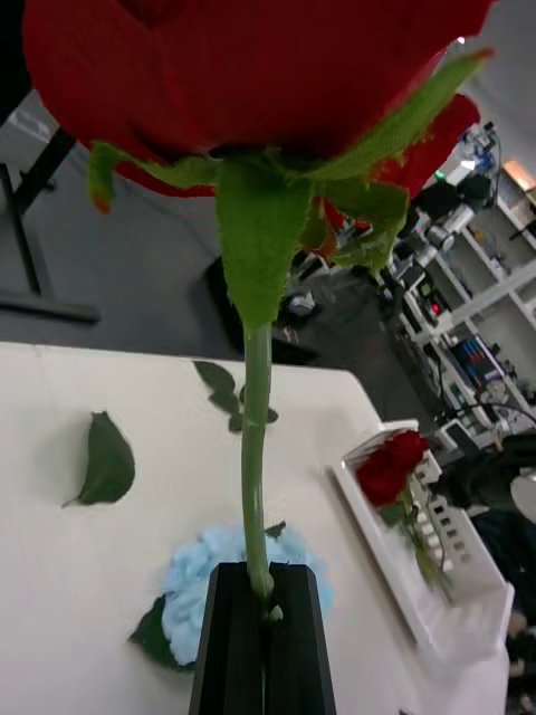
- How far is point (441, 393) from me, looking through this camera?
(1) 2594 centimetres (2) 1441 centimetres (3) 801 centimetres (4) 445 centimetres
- (4) 445 centimetres
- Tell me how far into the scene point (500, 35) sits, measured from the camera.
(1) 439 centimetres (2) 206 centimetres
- (1) 439 centimetres
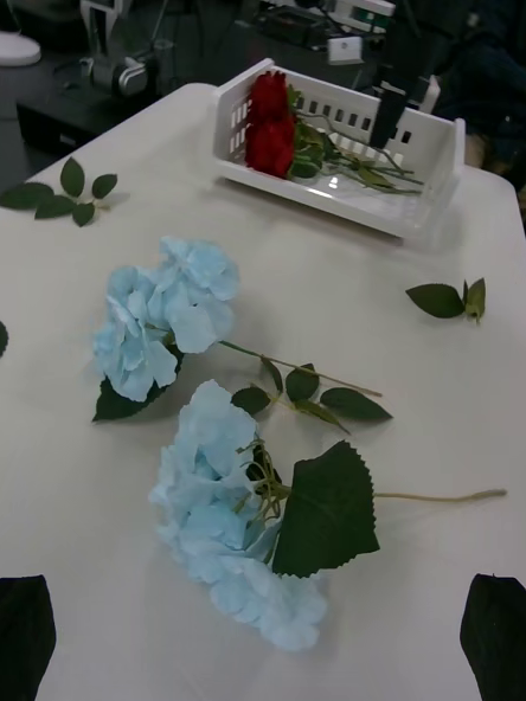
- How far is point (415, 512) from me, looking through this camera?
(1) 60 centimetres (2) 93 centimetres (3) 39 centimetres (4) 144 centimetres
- (3) 39 centimetres
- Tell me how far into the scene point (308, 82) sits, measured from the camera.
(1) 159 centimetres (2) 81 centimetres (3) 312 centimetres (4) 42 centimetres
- (2) 81 centimetres
